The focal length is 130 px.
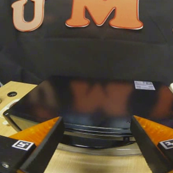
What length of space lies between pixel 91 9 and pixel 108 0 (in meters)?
0.09

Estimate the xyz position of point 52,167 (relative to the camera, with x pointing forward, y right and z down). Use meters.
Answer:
(0.268, -0.095, 0.248)

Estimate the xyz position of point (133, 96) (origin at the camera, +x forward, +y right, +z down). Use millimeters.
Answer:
(281, 107, 28)

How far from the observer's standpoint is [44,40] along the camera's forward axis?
2.087ft

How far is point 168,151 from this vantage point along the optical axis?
0.216 ft

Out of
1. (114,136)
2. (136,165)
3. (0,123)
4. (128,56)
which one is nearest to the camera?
(114,136)

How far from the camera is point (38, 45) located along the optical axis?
2.183ft

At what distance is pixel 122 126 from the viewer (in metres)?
0.20

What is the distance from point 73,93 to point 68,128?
0.390ft

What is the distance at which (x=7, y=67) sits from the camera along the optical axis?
0.85 meters

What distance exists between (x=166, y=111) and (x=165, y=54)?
424 mm

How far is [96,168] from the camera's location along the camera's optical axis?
0.27 m

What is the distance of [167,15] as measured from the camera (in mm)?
410

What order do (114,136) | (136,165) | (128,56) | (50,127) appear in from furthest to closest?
(128,56), (136,165), (114,136), (50,127)

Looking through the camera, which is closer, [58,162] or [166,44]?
[58,162]

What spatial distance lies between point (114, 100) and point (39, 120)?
15.8cm

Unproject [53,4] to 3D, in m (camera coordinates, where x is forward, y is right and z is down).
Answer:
(0.506, -0.178, -0.463)

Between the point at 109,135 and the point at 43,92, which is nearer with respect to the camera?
the point at 109,135

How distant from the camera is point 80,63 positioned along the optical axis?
2.163ft

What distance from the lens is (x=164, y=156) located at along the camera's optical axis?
66mm

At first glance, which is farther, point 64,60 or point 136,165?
point 64,60

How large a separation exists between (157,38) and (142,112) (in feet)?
1.47

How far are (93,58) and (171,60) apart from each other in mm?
389
